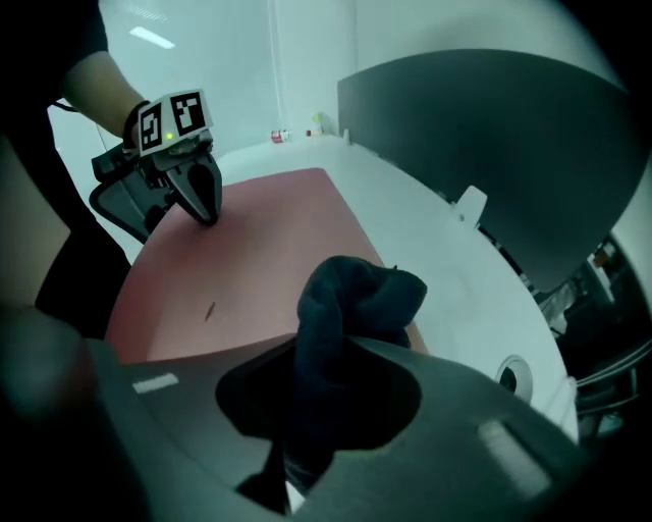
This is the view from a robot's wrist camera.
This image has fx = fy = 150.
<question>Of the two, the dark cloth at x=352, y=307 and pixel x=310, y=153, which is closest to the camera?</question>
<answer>the dark cloth at x=352, y=307</answer>
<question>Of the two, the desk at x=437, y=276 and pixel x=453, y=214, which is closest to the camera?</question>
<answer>the desk at x=437, y=276</answer>
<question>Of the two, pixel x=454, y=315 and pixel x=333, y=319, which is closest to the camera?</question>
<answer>pixel x=333, y=319</answer>
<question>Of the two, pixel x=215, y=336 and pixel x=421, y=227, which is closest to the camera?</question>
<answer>pixel x=215, y=336</answer>
